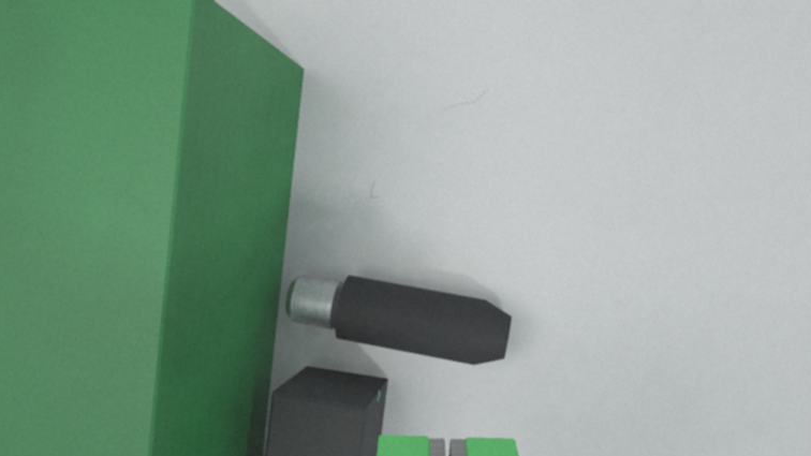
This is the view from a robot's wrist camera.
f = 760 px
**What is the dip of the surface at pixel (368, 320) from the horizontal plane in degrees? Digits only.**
6

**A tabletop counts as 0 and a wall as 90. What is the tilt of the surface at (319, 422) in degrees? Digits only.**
0

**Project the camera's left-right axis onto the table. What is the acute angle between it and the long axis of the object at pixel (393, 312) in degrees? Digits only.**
10

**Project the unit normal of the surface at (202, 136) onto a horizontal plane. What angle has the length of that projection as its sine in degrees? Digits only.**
90

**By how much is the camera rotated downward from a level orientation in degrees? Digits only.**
83

